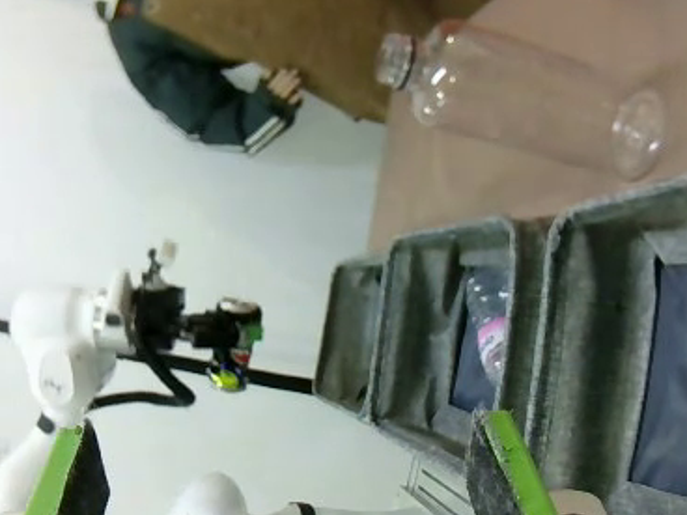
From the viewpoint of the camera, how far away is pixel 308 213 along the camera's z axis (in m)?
1.52

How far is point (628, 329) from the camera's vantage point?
48.0 centimetres

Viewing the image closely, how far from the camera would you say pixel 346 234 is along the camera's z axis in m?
1.53

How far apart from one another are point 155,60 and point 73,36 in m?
0.30

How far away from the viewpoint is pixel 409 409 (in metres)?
0.78

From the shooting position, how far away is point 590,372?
47.1cm

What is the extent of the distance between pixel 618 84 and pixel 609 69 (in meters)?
0.09

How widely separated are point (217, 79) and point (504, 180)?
82.8 centimetres

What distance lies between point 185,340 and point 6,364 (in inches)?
29.58

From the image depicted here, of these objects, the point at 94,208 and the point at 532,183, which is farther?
the point at 94,208

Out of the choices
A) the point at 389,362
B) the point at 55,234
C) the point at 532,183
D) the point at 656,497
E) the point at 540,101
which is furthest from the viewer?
the point at 55,234

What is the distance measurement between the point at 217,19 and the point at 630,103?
1005 millimetres

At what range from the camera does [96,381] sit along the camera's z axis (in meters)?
0.87

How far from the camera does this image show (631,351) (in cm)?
47.3

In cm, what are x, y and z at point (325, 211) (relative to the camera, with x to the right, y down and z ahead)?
(-3.9, -10.3, 153.0)

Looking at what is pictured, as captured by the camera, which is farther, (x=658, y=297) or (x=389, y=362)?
(x=389, y=362)

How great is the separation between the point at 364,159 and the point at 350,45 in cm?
29.3

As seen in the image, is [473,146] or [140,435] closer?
[473,146]

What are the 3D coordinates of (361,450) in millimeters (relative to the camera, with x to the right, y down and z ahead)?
(46, 445, 1533)

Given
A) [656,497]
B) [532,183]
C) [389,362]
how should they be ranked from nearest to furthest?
[656,497] → [532,183] → [389,362]

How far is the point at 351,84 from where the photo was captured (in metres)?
1.39

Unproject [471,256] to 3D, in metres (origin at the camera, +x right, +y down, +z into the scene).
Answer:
(0.142, -0.001, 0.745)

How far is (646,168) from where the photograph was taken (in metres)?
0.51
